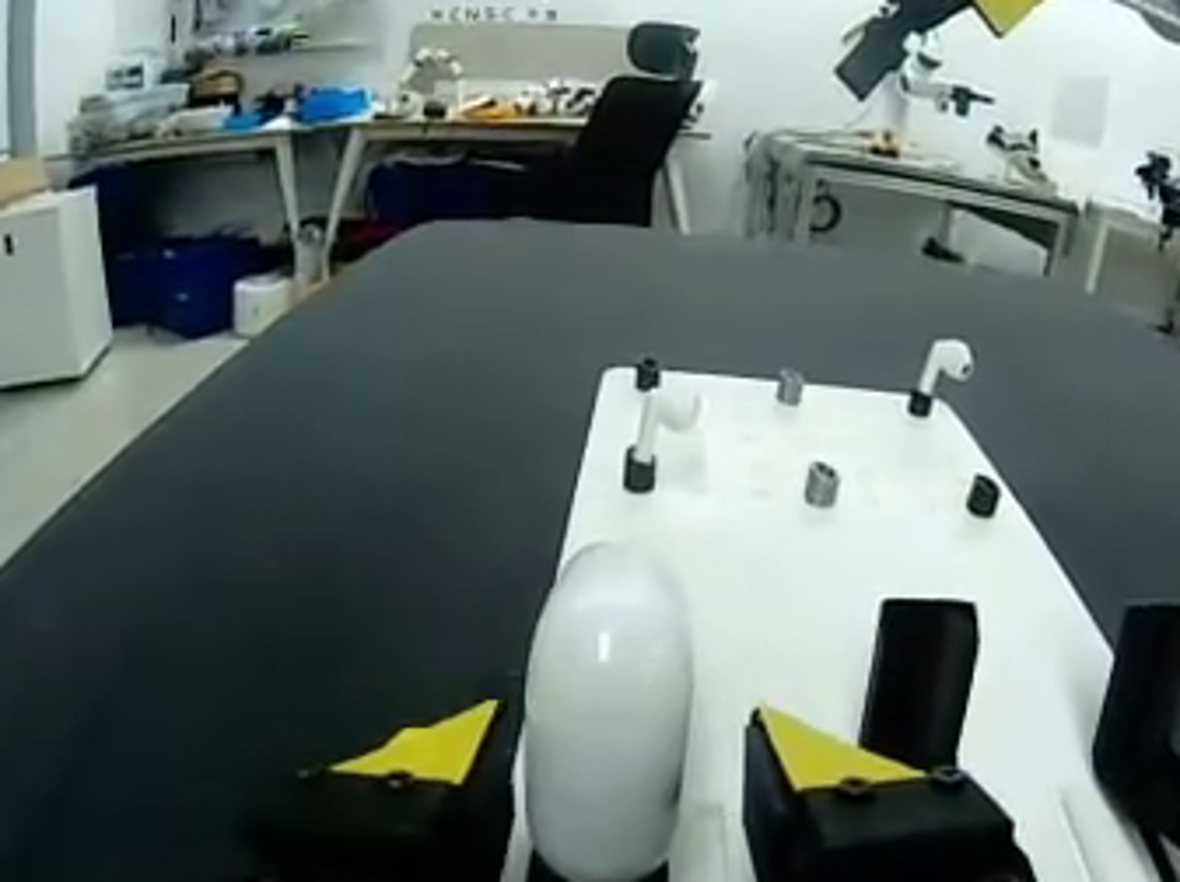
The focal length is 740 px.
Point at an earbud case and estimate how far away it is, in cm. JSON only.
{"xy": [611, 659], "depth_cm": 9.3}
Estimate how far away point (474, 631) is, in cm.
18.6
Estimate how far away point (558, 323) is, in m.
0.406
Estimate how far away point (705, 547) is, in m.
0.214
